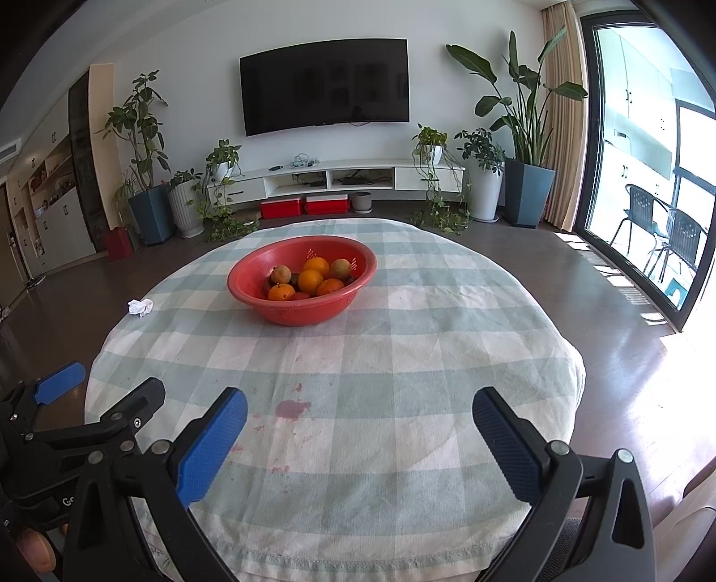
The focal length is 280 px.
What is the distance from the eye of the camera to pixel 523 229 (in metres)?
1.890

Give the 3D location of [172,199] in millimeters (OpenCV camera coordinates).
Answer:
(-1595, -952, 1801)

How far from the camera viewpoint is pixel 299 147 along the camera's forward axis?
1.978 m

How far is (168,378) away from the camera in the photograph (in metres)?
0.264

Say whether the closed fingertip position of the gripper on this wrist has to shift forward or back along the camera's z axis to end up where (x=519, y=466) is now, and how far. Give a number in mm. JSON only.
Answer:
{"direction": "back", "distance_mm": 63}

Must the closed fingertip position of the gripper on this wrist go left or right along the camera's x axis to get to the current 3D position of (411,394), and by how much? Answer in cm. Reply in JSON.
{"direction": "right", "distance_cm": 4.9}

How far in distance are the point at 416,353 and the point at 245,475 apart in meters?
0.212

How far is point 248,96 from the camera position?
1600 mm

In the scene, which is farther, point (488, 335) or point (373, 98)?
point (373, 98)

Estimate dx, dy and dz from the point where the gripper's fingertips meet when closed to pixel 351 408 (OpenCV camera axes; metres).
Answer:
(-0.008, 0.053, 0.113)

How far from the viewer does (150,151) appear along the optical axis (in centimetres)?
164.4

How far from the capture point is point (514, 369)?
0.851 ft

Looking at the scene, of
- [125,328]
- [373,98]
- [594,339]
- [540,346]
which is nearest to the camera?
[540,346]

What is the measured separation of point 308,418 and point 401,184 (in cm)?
195.1

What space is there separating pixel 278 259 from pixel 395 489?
14.11 inches

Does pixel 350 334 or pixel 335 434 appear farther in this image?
pixel 350 334

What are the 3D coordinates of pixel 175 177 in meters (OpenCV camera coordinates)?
(-1.542, -1.118, 1.726)

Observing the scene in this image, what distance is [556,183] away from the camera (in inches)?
70.47

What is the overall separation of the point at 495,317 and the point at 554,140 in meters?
2.511

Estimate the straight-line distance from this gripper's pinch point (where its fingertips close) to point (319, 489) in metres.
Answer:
0.117

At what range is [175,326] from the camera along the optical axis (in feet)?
1.114

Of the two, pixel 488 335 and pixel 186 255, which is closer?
pixel 488 335

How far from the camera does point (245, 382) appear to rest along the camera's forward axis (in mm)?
268

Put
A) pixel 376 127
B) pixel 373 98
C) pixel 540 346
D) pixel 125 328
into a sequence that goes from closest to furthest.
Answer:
pixel 540 346, pixel 125 328, pixel 373 98, pixel 376 127

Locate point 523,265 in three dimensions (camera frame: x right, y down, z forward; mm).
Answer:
(1002, -279, 1445)

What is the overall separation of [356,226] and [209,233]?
6.601 feet

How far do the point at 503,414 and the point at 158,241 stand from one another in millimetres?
2845
